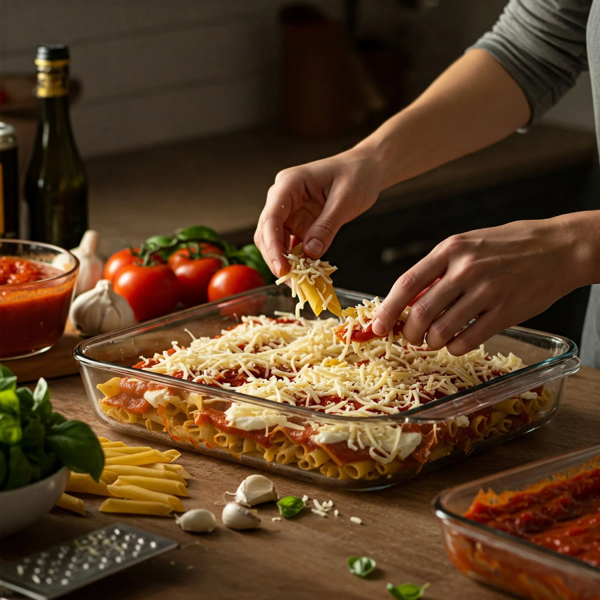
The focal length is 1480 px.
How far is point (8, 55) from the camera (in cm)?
218.4
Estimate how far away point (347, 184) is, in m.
1.325
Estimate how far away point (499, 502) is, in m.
0.983
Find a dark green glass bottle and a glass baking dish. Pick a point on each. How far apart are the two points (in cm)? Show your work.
Dark green glass bottle: pixel (55, 159), depth ~ 159.5 cm
Glass baking dish: pixel (301, 458), depth ~ 109.7 cm
Gap across the image ~ 37.8 cm
Depth gap = 159.5 - 109.7 = 49.8 cm
Distance = sqrt(gap across the image**2 + depth gap**2) = sqrt(37.8**2 + 49.8**2) = 62.5 cm
